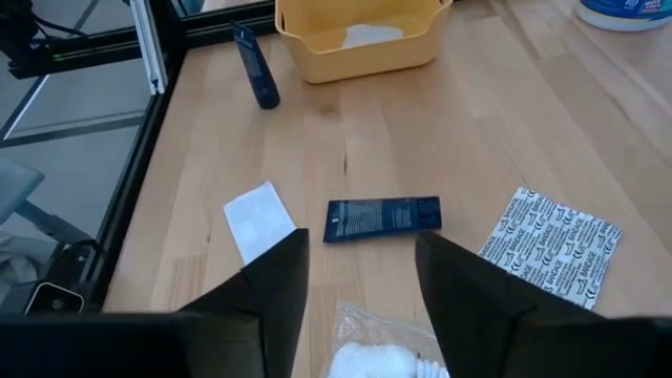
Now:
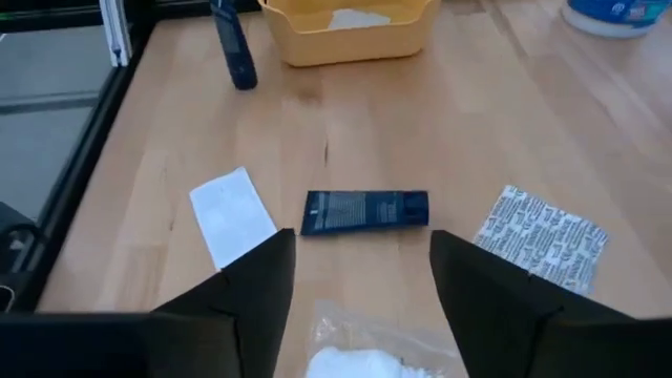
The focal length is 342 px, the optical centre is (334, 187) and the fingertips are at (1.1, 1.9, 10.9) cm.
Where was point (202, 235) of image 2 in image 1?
[236, 246]
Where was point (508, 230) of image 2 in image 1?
[520, 231]
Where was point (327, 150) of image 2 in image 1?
[346, 162]
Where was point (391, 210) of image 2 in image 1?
[405, 216]
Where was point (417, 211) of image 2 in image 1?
[430, 216]
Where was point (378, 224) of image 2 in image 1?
[394, 229]
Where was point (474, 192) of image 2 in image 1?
[486, 195]
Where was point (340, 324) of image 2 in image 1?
[361, 322]
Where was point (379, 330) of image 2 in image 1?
[397, 327]
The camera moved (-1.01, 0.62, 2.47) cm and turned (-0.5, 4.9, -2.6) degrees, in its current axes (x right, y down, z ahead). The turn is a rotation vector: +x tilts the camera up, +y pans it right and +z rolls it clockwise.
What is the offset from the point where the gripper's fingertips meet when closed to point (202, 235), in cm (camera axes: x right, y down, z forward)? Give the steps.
Match in image 1: (236, 246)
Lens distortion: small
Without the rotation = (236, 246) rotated by (0.5, -4.9, 2.6) degrees = (201, 239)
Disparity in y = 239 - 235 = 4 px, too small to triangulate
Depth by eye ≈ 28.5 cm
Right of the camera = (x - centre x) * depth / focal length = (202 - 334) * 28.5 / 342 = -11.0 cm
Down from the camera = (y - centre y) * depth / focal length = (235 - 187) * 28.5 / 342 = 4.0 cm
From the fingertips = (right, down, depth) - fingertips = (-11.0, 4.0, 28.5) - (1.1, 1.9, 10.9) = (-12.1, 2.1, 17.6) cm
Would the fingertips close on that exact spot? no
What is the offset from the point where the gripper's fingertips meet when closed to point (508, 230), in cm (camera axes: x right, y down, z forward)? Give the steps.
Match in image 1: (520, 231)
Lens distortion: small
Without the rotation = (520, 231) rotated by (0.5, -4.9, 2.6) degrees = (482, 234)
Disparity in x = 482 - 508 = -26 px
Pixels from centre = 482 - 334 = 148 px
Depth = (focal length * move right - pixels from centre * move ahead) / disparity = (342 * (-1.01) - 148 * 2.47) / (-26) = (-345.42 - 365.56) / (-26) = -710.98 / (-26) = 27.3 cm
Right of the camera = (x - centre x) * depth / focal length = (508 - 334) * 27.3 / 342 = 13.9 cm
Down from the camera = (y - centre y) * depth / focal length = (230 - 187) * 27.3 / 342 = 3.4 cm
From the fingertips = (right, down, depth) - fingertips = (13.9, 3.4, 27.3) - (1.1, 1.9, 10.9) = (12.8, 1.5, 16.4) cm
Would the fingertips close on that exact spot? no
